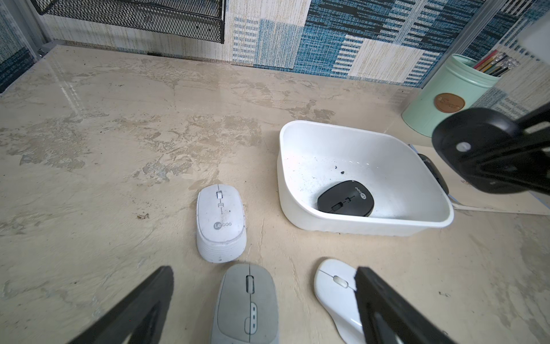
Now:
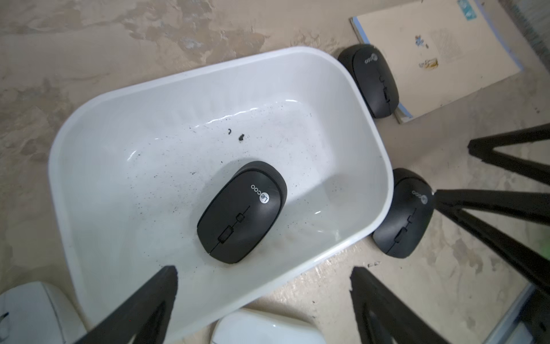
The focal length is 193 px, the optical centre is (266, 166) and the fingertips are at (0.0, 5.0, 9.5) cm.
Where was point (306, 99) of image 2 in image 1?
[382, 168]
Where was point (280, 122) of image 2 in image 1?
[365, 174]
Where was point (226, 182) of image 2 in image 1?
[338, 183]
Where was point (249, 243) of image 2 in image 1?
[354, 215]
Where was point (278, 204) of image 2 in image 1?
[371, 204]
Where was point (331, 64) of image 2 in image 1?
[403, 145]
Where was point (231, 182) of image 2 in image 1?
[342, 183]
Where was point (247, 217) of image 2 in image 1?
[352, 201]
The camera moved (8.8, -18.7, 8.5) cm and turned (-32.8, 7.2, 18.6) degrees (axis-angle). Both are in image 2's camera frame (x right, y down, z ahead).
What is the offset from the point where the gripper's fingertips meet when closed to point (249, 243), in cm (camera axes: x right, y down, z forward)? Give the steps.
In image 1: (354, 215)
Lens distortion: small
Without the rotation = (354, 215) rotated by (32.8, -7.2, -18.6) degrees = (323, 75)
Parallax in y = 75 − 243 = -168 px
Pixels from centre = 75 − 166 = -91 px
Depth = (focal length × move down − pixels from centre × move ahead) ÷ parallax = (193 × (-18.7) − (-91) × 8.5) ÷ (-168) = (-3609.1 − (-773.5)) ÷ (-168) = -2835.6 ÷ (-168) = 16.9 cm
Right of the camera ≈ -1.6 cm
Down from the camera ≈ 6.3 cm
From the fingertips = (right, down, depth) − fingertips = (-1.6, 6.3, 16.9) − (0.0, 5.0, 9.5) = (-1.6, 1.3, 7.4) cm
Between the fingers? no
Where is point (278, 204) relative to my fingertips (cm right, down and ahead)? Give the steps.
In image 1: (371, 204)
Lens distortion: small
Without the rotation = (371, 204) rotated by (32.8, -7.2, -18.6) degrees = (338, 58)
Parallax in y = 58 − 204 = -146 px
Pixels from centre = 58 − 166 = -108 px
Depth = (focal length × move down − pixels from centre × move ahead) ÷ parallax = (193 × (-18.7) − (-108) × 8.5) ÷ (-146) = (-3609.1 − (-918)) ÷ (-146) = -2691.1 ÷ (-146) = 18.4 cm
Right of the camera ≈ 1.1 cm
Down from the camera ≈ 3.4 cm
From the fingertips = (right, down, depth) − fingertips = (1.1, 3.4, 18.4) − (0.0, 5.0, 9.5) = (1.1, -1.6, 8.9) cm
Between the fingers? no
